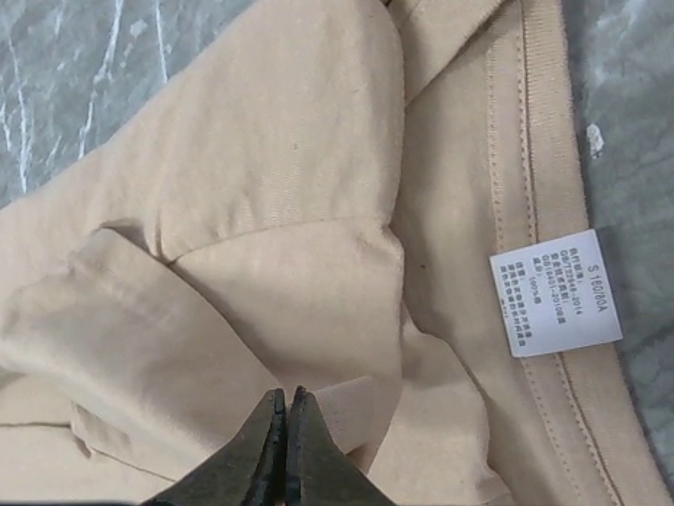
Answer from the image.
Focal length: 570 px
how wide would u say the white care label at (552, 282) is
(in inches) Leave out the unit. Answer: 1.2
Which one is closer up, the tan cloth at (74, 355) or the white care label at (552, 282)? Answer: white care label
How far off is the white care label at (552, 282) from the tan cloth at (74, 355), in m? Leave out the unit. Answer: 0.169
